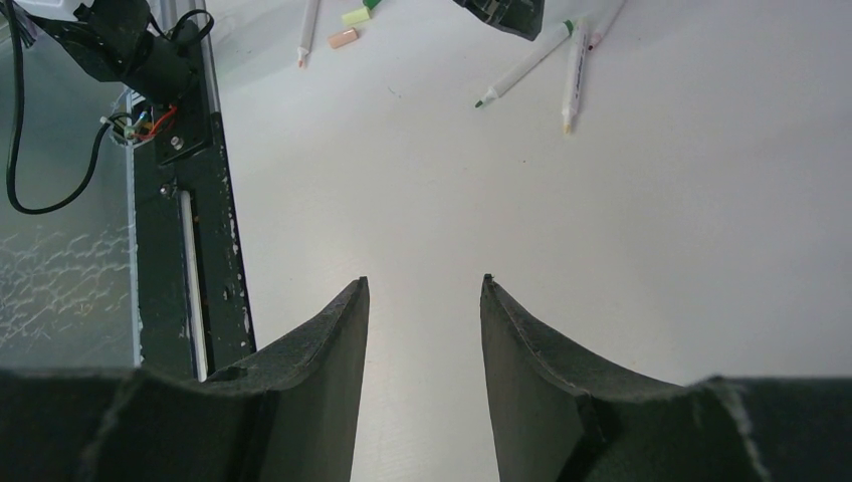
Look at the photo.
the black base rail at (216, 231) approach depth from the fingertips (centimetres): 20.0
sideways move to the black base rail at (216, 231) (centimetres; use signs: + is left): 21.3
